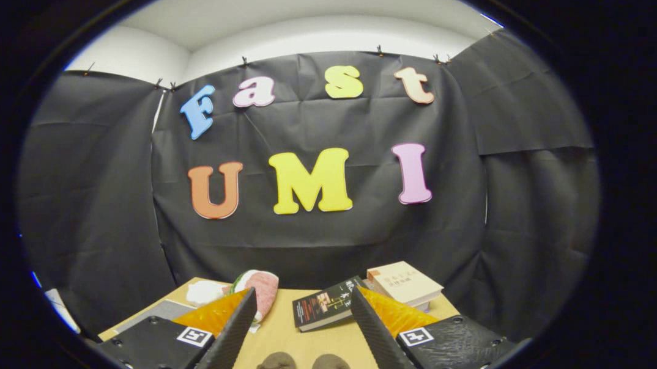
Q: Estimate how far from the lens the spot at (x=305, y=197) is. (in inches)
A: 33.6 in
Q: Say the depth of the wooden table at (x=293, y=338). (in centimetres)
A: 39.0 cm
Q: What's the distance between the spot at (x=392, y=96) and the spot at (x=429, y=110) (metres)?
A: 0.212 m
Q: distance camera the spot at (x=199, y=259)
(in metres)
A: 0.825 m
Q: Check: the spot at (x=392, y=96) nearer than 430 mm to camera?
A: no
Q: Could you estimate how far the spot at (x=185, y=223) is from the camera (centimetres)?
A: 83.6 cm
